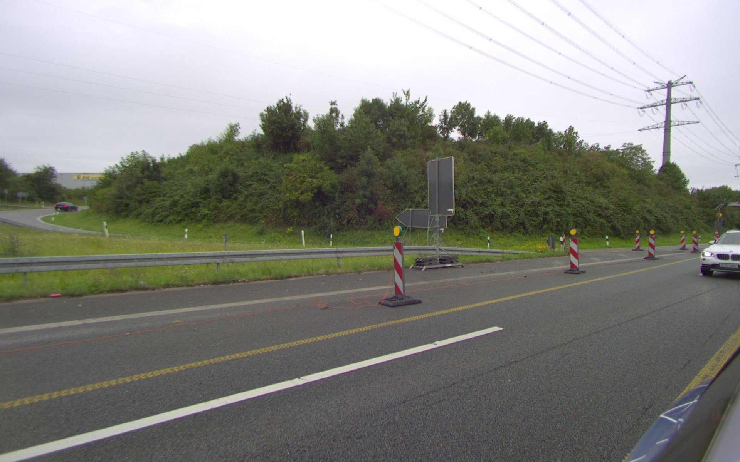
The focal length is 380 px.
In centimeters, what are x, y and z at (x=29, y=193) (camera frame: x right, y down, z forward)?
(-6703, -647, 7647)

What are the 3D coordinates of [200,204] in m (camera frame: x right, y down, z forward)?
(-15.32, -2.02, 35.71)

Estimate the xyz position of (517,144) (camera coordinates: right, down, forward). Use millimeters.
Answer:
(20882, -10764, 52407)

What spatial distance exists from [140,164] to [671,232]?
6666 centimetres

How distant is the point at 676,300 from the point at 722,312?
1.17 meters

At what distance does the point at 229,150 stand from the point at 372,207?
869 inches

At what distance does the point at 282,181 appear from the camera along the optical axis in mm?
34430

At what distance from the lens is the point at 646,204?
5145cm

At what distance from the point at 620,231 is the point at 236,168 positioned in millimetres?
41552

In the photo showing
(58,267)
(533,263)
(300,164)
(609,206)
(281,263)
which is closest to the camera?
(58,267)

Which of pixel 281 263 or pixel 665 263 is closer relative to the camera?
pixel 281 263

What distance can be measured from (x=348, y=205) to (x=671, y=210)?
51.3 meters

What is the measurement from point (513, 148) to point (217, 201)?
3834 cm

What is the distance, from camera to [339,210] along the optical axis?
111 feet

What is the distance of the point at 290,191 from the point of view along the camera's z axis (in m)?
33.3

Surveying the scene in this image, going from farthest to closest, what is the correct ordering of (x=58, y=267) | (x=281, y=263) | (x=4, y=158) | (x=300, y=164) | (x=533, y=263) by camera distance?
(x=4, y=158) > (x=300, y=164) > (x=533, y=263) > (x=281, y=263) > (x=58, y=267)

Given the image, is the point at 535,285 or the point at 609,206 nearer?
the point at 535,285

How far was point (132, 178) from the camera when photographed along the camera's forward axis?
48.8 metres

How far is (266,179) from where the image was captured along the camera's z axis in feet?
128

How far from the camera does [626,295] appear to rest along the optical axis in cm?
864

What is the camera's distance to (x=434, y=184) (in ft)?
47.0

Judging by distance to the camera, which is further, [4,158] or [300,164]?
[4,158]

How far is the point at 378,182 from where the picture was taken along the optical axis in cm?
3618
